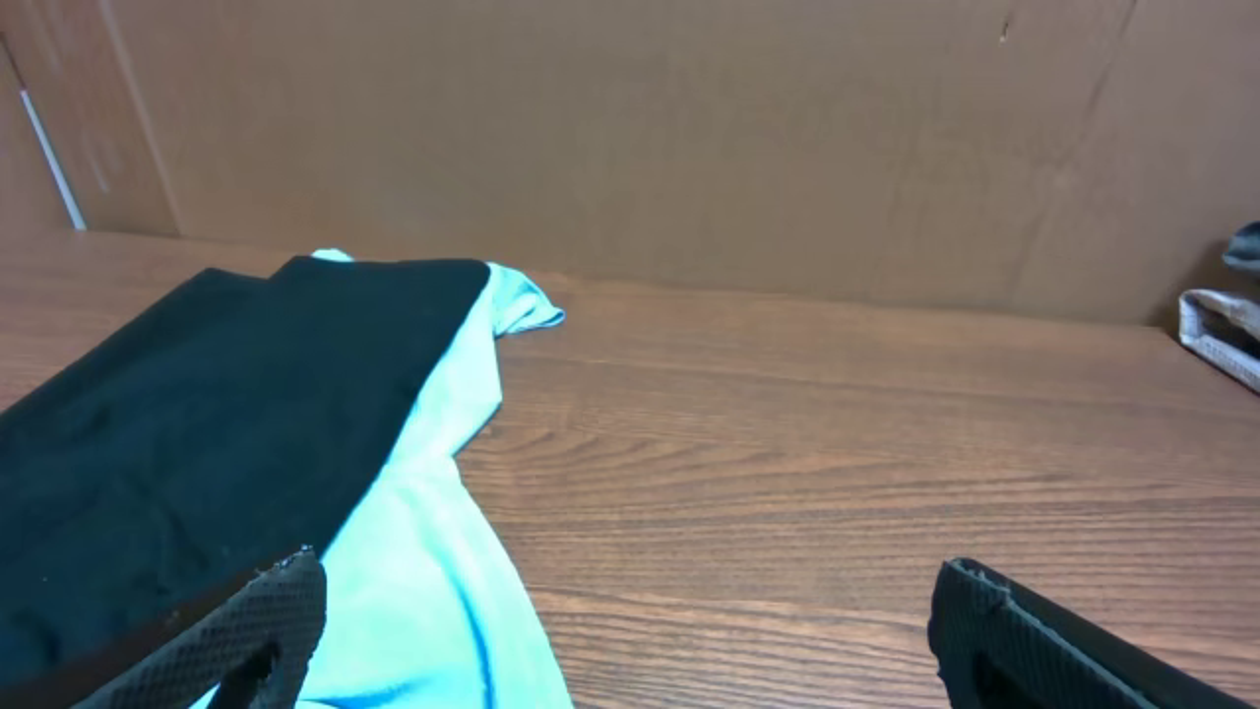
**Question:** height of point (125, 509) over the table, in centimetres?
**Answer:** Its height is 2.5 cm.

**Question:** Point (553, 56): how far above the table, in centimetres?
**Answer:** It's 19.2 cm up.

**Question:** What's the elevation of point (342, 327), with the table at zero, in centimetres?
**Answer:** Its height is 2.7 cm.

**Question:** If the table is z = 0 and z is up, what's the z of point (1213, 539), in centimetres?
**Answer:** It's 0.0 cm up.

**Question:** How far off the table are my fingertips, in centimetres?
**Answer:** The tips are 17.1 cm up.

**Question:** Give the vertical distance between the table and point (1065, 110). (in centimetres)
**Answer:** It's 19.1 cm up.

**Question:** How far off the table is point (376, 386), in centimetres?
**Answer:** It's 2.3 cm up.

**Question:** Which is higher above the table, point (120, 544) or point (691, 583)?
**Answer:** It's point (120, 544).

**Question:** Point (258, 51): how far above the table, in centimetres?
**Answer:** It's 17.5 cm up.

